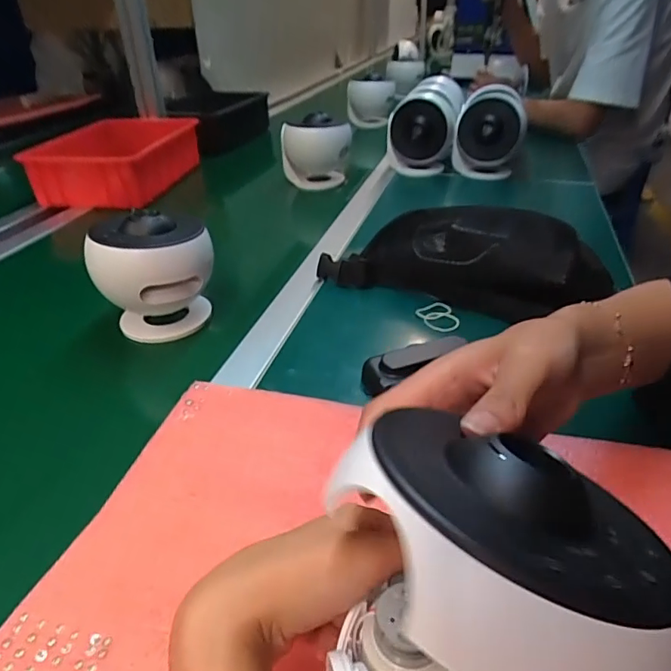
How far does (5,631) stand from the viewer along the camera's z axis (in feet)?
0.868

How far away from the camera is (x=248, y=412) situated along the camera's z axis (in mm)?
392

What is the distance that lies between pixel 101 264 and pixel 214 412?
0.597ft

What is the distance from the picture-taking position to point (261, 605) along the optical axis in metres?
0.179

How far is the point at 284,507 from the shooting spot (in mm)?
325

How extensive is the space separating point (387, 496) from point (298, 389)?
30.3cm

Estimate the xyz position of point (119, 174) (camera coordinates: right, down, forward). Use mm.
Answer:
(-343, -256, 800)

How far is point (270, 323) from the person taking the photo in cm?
51.4

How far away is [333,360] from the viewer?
46.7 centimetres

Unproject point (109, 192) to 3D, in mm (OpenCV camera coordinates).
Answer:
(-367, -233, 821)

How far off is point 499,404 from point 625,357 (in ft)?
0.426

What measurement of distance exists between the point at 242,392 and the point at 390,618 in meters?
0.262

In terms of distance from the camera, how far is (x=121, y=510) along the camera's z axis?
0.321 meters

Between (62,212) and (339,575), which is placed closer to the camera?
(339,575)

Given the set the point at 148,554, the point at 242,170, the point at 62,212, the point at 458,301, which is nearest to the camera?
the point at 148,554

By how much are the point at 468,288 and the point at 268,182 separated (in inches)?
35.85

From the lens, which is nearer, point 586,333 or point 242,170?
point 586,333

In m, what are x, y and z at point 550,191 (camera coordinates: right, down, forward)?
(0.375, -0.251, 0.880)

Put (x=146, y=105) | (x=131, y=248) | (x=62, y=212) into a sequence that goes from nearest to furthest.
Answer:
1. (x=131, y=248)
2. (x=62, y=212)
3. (x=146, y=105)

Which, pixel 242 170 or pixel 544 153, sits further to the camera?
pixel 242 170

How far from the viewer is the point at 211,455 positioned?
357 millimetres

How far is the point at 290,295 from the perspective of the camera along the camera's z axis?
0.571 meters

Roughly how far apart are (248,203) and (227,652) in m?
1.265
